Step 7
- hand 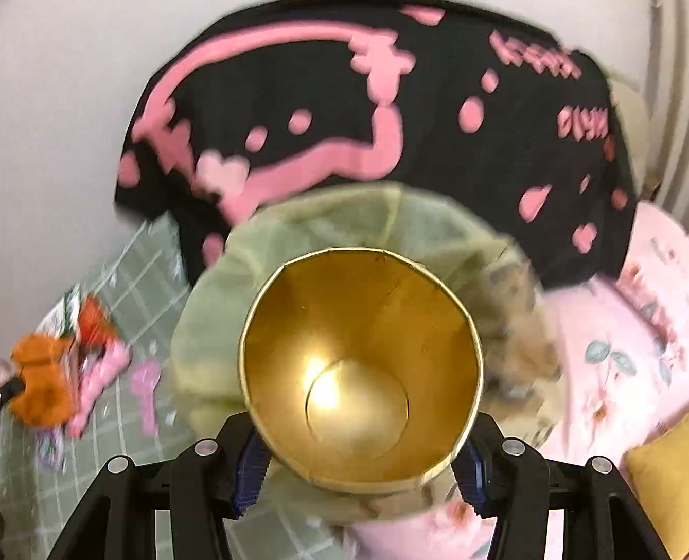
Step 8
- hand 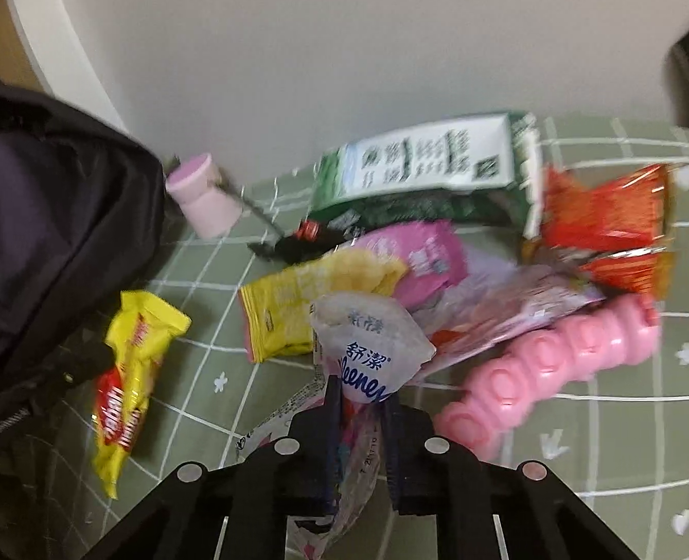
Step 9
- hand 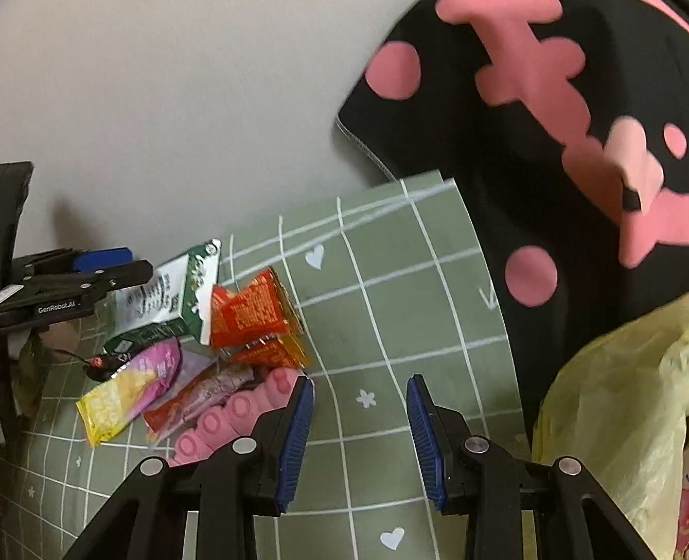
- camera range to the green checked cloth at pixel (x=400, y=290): 7 inches
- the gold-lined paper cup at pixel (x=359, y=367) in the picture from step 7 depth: 4 inches
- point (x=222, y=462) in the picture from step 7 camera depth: 3 inches
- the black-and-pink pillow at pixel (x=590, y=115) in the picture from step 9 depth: 4 inches
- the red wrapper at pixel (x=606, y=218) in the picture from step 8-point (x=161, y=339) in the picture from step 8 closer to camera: the red wrapper at pixel (x=606, y=218) in the picture from step 8
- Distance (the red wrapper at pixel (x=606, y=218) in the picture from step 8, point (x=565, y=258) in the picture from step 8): 1 inch
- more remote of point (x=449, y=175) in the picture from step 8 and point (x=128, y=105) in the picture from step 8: point (x=128, y=105) in the picture from step 8
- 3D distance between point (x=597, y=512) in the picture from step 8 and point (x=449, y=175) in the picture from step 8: 7 inches
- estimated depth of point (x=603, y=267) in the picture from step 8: 4 inches
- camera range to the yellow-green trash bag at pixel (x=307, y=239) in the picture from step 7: 10 inches
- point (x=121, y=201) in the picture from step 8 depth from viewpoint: 9 inches
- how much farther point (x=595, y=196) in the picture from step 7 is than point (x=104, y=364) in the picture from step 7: 11 inches
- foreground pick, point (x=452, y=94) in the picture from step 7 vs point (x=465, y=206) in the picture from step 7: point (x=452, y=94) in the picture from step 7
